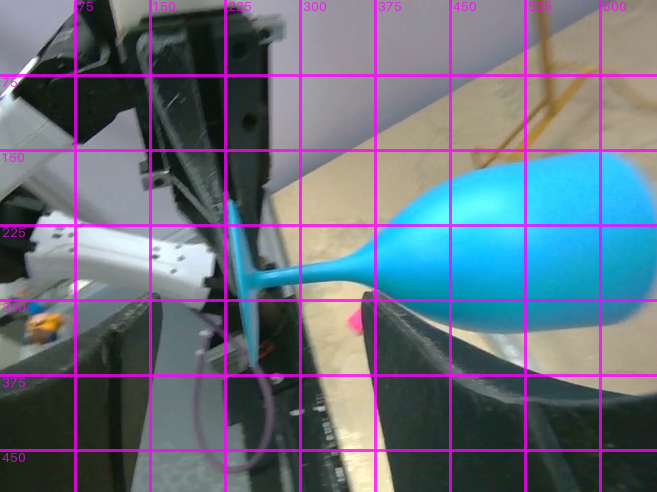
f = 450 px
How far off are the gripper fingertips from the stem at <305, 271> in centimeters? About 5.7 centimeters.
